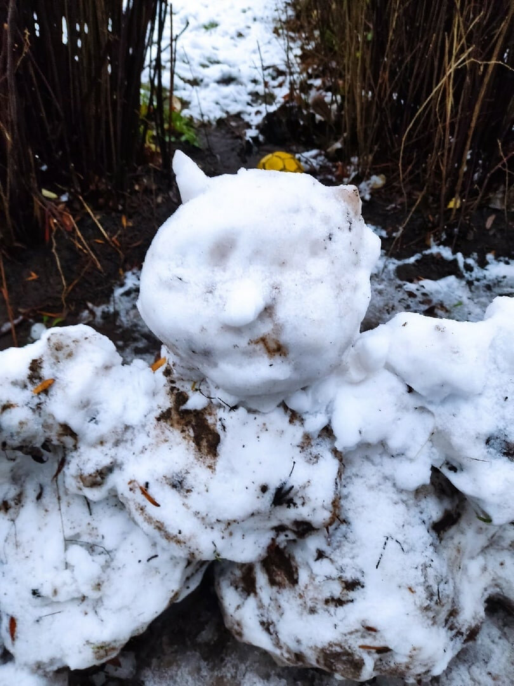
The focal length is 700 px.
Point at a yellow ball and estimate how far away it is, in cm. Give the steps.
Pixel: (280, 162)
Opposite edges: (259, 162), (301, 164)
Apparent size = √((301 - 259)² + (164 - 162)²) = 42 px
Physical size ≈ 16.6 cm
Distance from the camera = focal length × physical size / apparent size = 700 × 16.6 / 42 = 276.7 cm
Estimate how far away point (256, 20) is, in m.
4.09
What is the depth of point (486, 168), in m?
2.48
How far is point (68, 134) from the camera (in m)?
2.31
